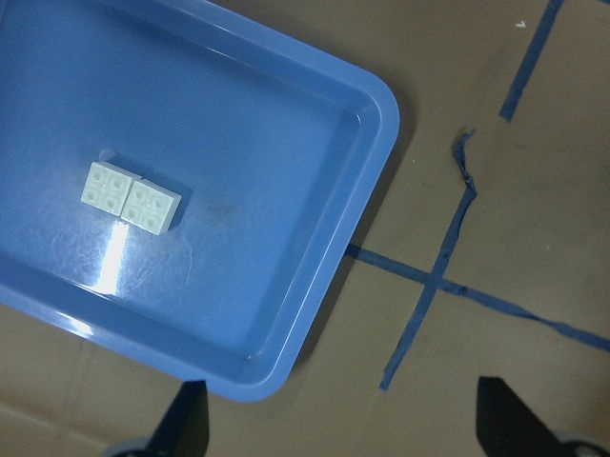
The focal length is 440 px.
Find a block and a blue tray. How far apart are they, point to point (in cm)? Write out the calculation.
Block: pixel (151, 205), depth ≈ 33.4 cm
Blue tray: pixel (272, 133), depth ≈ 34.0 cm
Difference across the image ≈ 10.6 cm
Depth difference = 34.0 - 33.4 = 0.6 cm
Straight-line distance = sqrt(difference across the image^2 + depth difference^2) = sqrt(10.6^2 + 0.6^2) = 10.6 cm
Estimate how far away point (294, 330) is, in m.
0.333
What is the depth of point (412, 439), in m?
0.376
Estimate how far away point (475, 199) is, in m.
0.342
